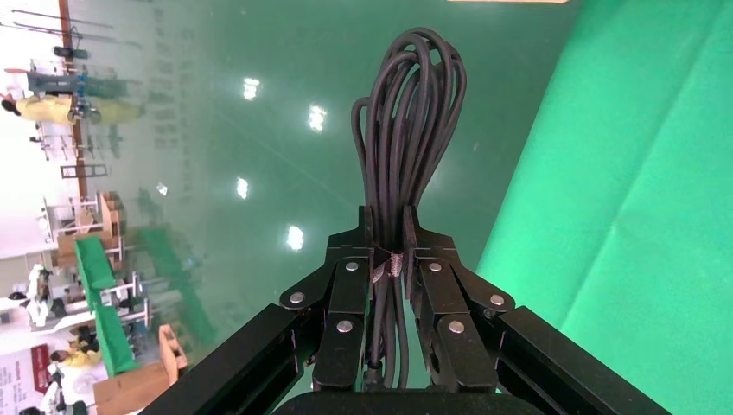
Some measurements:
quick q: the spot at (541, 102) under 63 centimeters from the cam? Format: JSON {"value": true}
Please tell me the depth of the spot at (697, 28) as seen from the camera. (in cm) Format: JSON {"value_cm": 30.3}
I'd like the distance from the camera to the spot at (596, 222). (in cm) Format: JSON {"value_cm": 36.2}
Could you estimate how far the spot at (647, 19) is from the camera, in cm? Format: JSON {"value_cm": 32.2}
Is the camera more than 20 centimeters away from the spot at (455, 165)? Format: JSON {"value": true}
